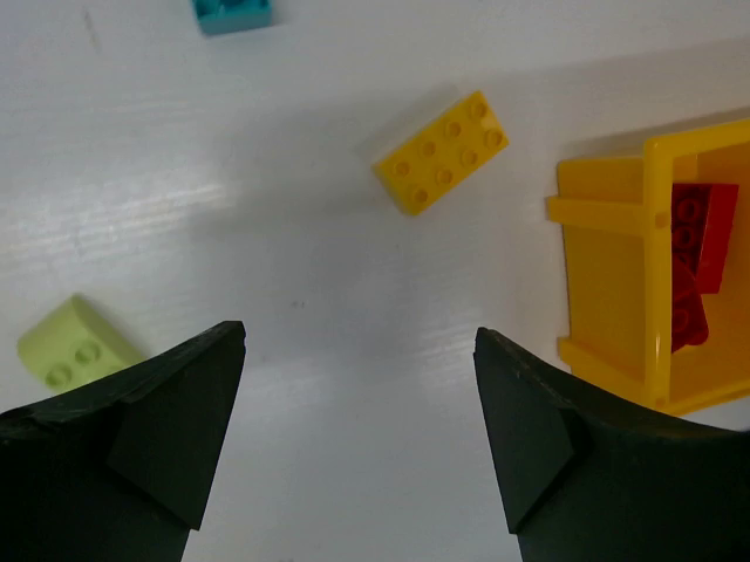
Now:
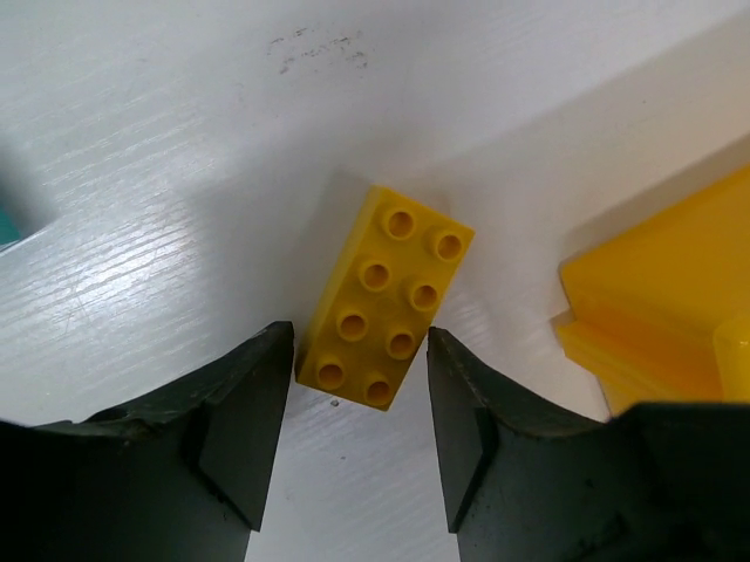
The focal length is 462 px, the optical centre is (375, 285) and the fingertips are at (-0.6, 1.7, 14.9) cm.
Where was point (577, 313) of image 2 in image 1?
[563, 194]
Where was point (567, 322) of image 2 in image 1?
[554, 198]
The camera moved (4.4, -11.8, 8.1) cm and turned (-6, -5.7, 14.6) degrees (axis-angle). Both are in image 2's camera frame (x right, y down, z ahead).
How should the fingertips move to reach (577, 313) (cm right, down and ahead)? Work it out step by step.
Same point in image 1: (563, 194)
Lens distortion: small
Corrected for the turn = (563, 194) rotated by (6, 5.7, -14.6) degrees = (587, 83)
Shift in y = 83 - 313 = -230 px
Pixels from centre = 83 - 285 = -202 px
Depth = (focal length * move down - pixels from centre * move ahead) / shift = (462 * (-11.8) - (-202) * 8.1) / (-230) = (-5451.6 - (-1636.2)) / (-230) = -3815.4 / (-230) = 16.6 cm
Right of the camera = (x - centre x) * depth / focal length = (577 - 375) * 16.6 / 462 = 7.3 cm
Down from the camera = (y - centre y) * depth / focal length = (313 - 285) * 16.6 / 462 = 1.0 cm
Offset = (right, down, depth) - fingertips = (7.3, 1.0, 16.6) - (-0.6, 1.7, 14.9) = (7.9, -0.7, 1.7) cm
Between the fingers? no
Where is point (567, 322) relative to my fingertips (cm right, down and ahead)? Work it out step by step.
Same point in image 1: (554, 198)
Lens distortion: small
Corrected for the turn = (554, 198) rotated by (6, 5.7, -14.6) degrees = (579, 90)
Shift in y = 90 - 322 = -232 px
Pixels from centre = 90 - 285 = -195 px
Depth = (focal length * move down - pixels from centre * move ahead) / shift = (462 * (-11.8) - (-195) * 8.1) / (-232) = (-5451.6 - (-1579.5)) / (-232) = -3872.1 / (-232) = 16.7 cm
Right of the camera = (x - centre x) * depth / focal length = (567 - 375) * 16.7 / 462 = 6.9 cm
Down from the camera = (y - centre y) * depth / focal length = (322 - 285) * 16.7 / 462 = 1.3 cm
Offset = (right, down, depth) - fingertips = (6.9, 1.3, 16.7) - (-0.6, 1.7, 14.9) = (7.5, -0.4, 1.8) cm
Between the fingers? no
